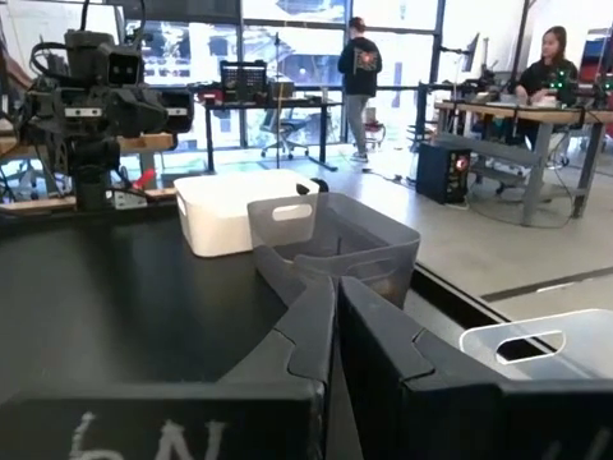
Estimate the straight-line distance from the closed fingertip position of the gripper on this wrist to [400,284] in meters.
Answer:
0.327

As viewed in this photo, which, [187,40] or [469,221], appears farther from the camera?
[187,40]

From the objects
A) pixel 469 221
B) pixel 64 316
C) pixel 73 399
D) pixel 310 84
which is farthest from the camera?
pixel 310 84

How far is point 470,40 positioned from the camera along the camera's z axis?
4.187 m

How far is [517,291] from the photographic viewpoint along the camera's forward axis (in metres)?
2.173

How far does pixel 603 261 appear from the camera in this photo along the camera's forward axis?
250.9cm

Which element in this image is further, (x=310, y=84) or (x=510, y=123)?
(x=310, y=84)

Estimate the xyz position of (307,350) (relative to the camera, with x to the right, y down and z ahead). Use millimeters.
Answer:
(0, 19, 67)

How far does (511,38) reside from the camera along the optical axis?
3.719 m

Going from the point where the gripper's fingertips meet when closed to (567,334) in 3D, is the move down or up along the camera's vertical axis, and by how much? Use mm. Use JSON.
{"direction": "down", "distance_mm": 56}

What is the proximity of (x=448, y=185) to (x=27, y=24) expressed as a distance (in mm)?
3436

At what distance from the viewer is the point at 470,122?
4.058m

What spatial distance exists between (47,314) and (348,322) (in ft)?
1.451

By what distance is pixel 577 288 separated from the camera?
2208 mm

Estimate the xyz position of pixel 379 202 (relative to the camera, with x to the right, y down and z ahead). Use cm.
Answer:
(63.9, -23.9, 362.5)

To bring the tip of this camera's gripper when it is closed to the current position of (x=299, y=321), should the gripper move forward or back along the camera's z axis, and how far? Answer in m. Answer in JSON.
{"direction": "back", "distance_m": 0.031}

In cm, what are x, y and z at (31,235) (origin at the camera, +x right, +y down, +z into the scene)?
(-43.0, 0.9, 64.4)

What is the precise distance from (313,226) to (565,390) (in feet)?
1.821

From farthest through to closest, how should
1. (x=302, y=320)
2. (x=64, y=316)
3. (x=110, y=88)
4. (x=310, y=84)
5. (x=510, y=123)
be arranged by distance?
(x=310, y=84), (x=510, y=123), (x=110, y=88), (x=64, y=316), (x=302, y=320)

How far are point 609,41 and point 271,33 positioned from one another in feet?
10.307

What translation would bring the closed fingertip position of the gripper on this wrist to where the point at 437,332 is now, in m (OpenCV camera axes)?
(0.117, 0.082, 0.294)

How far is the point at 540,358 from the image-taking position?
0.988 feet

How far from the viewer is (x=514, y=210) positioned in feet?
11.145

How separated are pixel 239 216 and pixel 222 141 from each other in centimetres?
401.0

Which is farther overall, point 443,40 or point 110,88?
point 443,40

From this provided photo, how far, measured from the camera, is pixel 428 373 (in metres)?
0.061

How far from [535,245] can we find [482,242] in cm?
34.3
